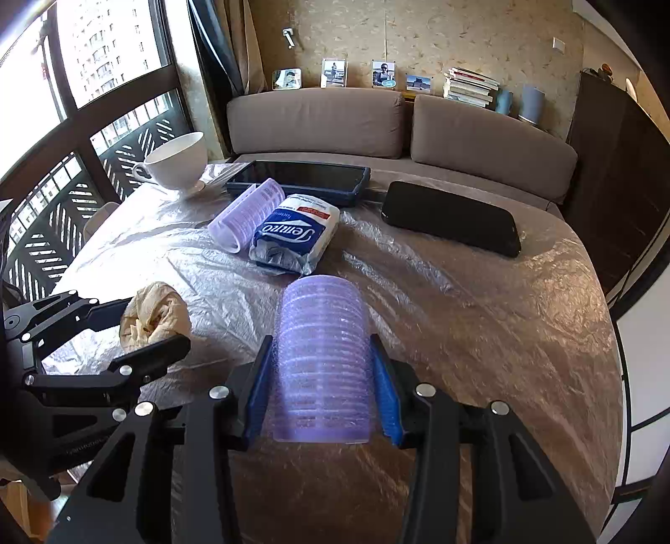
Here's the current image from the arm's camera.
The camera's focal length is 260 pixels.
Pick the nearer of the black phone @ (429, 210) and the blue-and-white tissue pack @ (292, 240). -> the blue-and-white tissue pack
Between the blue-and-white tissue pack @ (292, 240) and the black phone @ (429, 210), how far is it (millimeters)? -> 134 millimeters
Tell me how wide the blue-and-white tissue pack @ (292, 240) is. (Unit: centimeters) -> 5.2 centimeters
